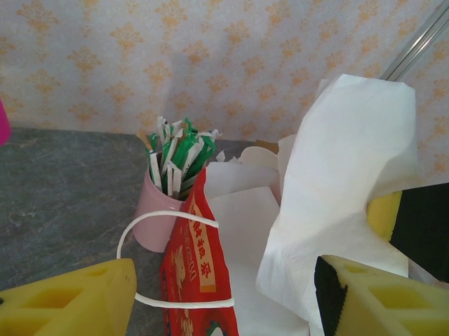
### The pale pink cup at (156,227): nearer than 200 mm to the end effector's fingertips? Yes or no?
no

